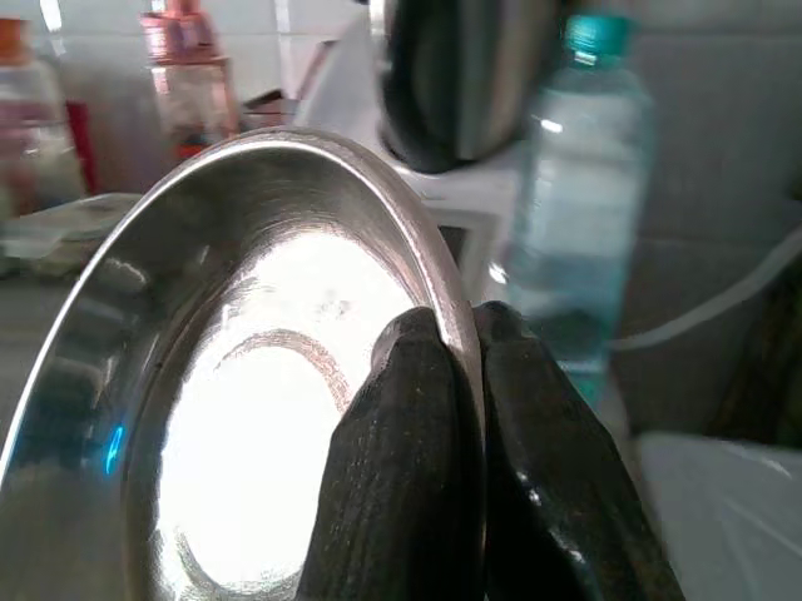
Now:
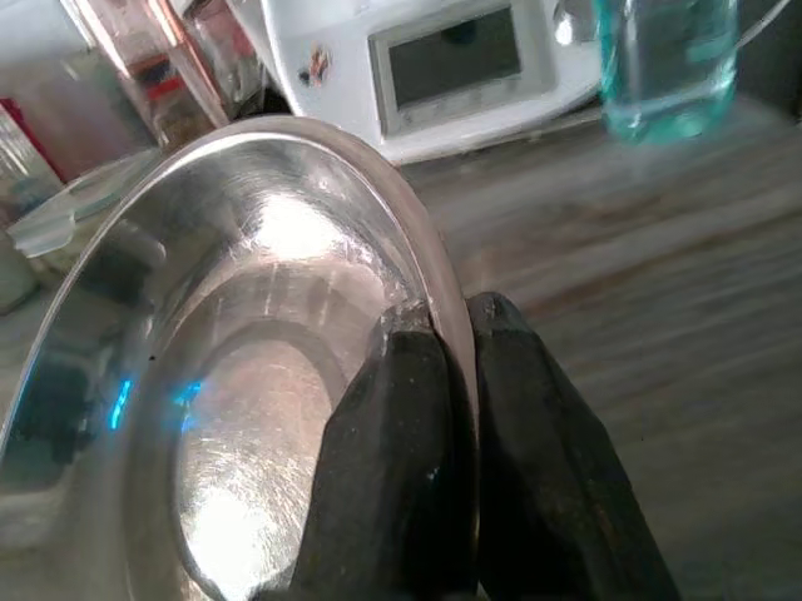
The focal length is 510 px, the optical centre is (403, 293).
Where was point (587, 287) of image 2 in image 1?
hidden
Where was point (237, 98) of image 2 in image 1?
hidden
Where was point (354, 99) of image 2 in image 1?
hidden
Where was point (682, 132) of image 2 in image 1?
hidden
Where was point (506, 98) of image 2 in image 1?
hidden
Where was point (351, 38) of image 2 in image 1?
hidden
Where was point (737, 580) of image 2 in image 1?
out of view
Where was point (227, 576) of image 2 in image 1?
out of view
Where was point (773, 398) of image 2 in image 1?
out of view
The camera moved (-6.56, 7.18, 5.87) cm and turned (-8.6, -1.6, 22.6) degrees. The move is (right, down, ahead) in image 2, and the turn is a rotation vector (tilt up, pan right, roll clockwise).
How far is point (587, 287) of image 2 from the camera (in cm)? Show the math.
Match in image 1: hidden, so can't triangulate
Depth ~ 20.9 cm
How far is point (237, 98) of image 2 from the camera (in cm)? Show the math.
Match in image 1: hidden, so can't triangulate
Depth ~ 51.7 cm
